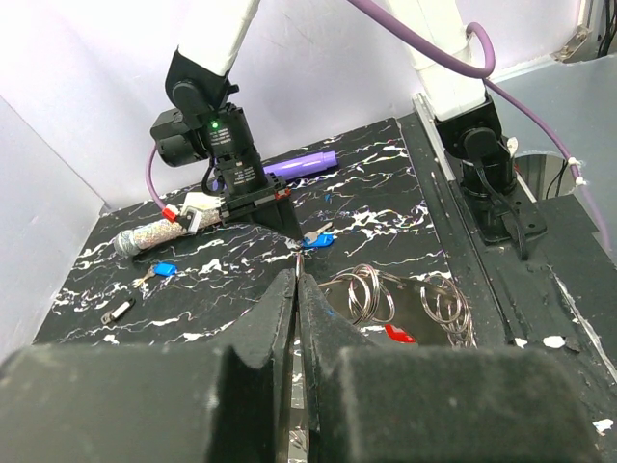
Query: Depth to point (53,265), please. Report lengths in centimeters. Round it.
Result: Approximately 75 centimeters.
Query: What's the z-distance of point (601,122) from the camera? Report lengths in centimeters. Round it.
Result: That's 52 centimeters.
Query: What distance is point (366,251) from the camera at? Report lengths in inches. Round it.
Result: It's 20 inches away.
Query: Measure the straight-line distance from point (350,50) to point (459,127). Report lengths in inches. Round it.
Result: Straight line: 12 inches.
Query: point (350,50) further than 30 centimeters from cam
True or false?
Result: True.
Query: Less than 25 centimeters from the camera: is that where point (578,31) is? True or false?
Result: False.
